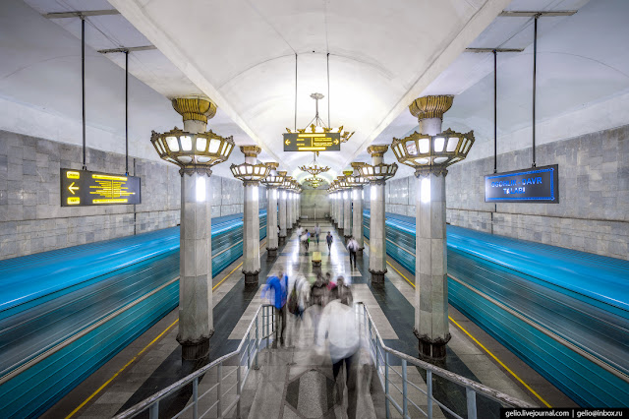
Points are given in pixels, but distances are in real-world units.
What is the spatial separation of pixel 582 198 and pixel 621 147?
133 cm

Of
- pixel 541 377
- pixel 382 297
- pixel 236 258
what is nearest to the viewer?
pixel 541 377

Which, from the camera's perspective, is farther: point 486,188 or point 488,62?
point 486,188

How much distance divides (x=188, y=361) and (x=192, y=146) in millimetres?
4451

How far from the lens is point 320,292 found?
5562 millimetres

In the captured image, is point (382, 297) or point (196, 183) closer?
point (196, 183)

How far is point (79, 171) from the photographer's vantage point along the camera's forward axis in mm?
3863

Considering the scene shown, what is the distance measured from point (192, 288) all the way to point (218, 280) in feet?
18.1

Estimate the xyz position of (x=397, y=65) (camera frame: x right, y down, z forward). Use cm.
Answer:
(168, -292, 522)

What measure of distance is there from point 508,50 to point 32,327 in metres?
8.08

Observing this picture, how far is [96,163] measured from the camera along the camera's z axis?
7.84 metres

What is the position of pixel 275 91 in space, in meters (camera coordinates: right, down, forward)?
(-1.10, -3.33, 7.30)

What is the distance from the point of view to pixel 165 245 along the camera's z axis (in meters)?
7.99

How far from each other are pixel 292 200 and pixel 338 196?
5.30 metres

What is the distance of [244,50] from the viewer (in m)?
5.08

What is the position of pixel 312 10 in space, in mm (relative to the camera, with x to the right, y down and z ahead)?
(-43, -3445, 4457)

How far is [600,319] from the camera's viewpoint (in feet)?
12.3

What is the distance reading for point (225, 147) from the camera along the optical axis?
16.9 ft

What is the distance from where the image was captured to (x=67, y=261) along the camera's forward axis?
5605mm

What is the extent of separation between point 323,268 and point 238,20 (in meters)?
10.3

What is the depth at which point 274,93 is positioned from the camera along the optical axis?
7391 millimetres

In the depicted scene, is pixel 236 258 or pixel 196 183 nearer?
pixel 196 183

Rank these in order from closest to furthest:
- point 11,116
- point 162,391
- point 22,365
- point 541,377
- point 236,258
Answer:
point 162,391
point 22,365
point 541,377
point 11,116
point 236,258
